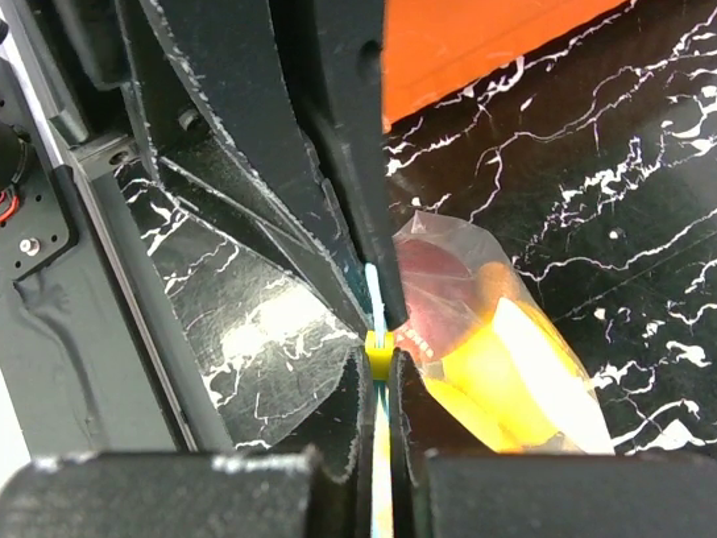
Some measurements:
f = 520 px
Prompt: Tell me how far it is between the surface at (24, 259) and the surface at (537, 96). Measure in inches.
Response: Close to 16.4 in.

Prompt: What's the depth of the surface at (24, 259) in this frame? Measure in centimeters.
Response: Around 43.5 cm.

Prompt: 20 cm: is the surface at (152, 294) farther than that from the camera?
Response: yes

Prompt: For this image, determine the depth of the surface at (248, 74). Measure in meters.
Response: The camera is 0.101 m from the surface at (248, 74).

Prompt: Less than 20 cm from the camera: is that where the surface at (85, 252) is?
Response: no

